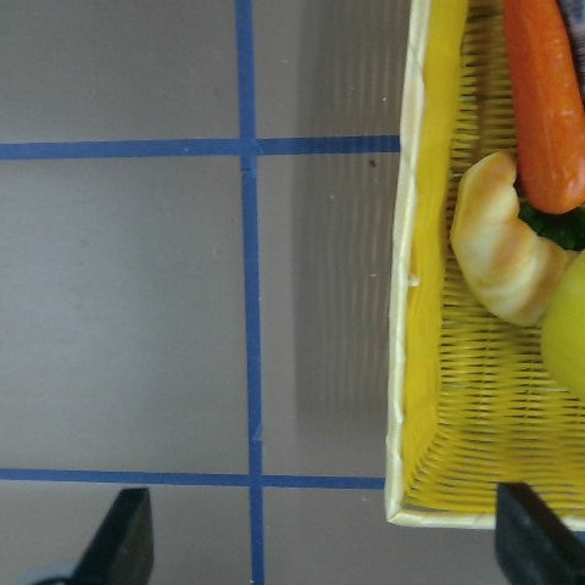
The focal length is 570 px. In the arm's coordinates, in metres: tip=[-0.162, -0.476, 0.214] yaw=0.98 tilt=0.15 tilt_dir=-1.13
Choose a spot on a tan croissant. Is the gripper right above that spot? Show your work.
Tan croissant: pixel (507, 243)
Spot straight below the gripper: (322, 299)
Error right in the picture ≈ 0.103 m
Error up in the picture ≈ 0.042 m
Picture right, in the arm's axes = (cos(yaw), sin(yaw)) = (cos(0.98), sin(0.98)) = (0.557, 0.830)
Picture up, in the arm's axes = (-sin(yaw), cos(yaw)) = (-0.830, 0.557)
Move = error right * picture right + error up * picture up = 0.103 * (0.557, 0.830) + 0.042 * (-0.830, 0.557) = (0.023, 0.109) m
New position = tip + move = (-0.162, -0.476) + (0.023, 0.109) = (-0.139, -0.367) m
Length of the move = sqrt(0.023^2 + 0.109^2) = 0.111 m
Lined up (within 0.02 m)? 0.111 >= 0.02, so no
